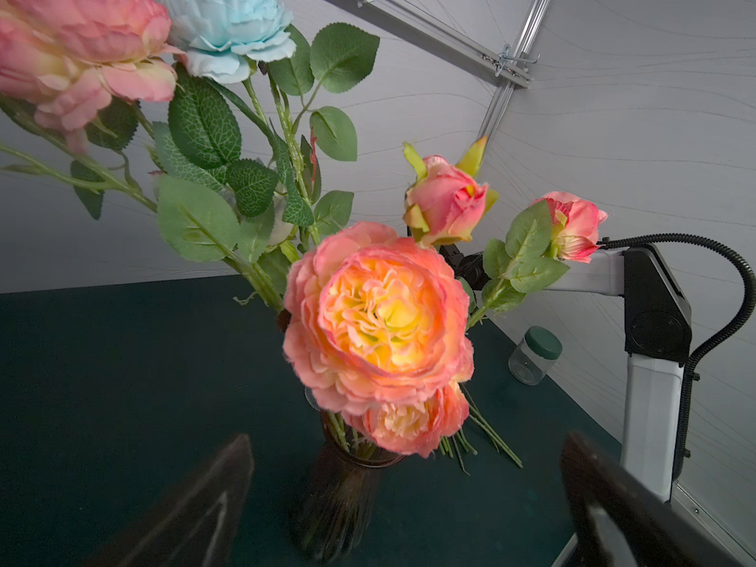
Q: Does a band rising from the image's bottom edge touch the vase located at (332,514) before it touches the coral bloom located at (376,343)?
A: Yes.
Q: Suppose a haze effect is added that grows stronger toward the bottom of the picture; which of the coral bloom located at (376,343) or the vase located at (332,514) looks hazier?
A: The vase.
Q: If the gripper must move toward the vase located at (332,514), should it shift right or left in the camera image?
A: Left.
